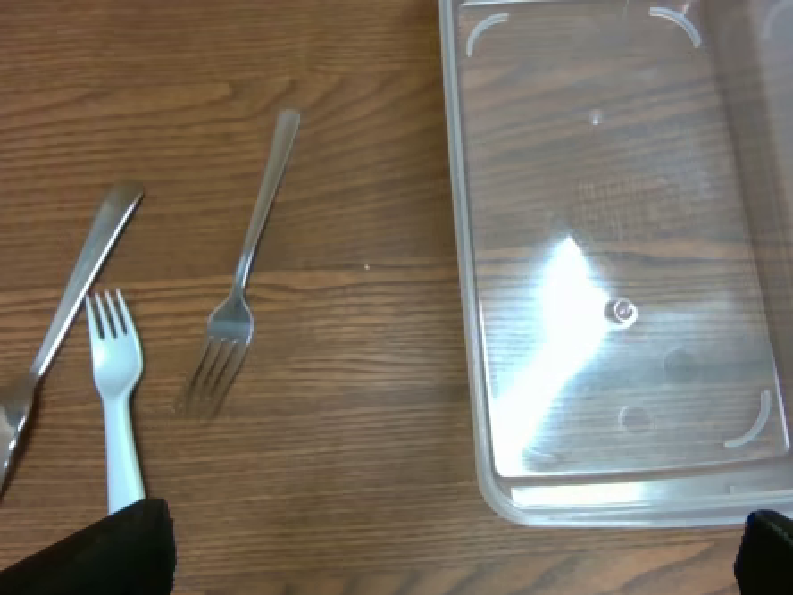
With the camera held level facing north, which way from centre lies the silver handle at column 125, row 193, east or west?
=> west
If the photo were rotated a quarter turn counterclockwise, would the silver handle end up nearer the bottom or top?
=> bottom
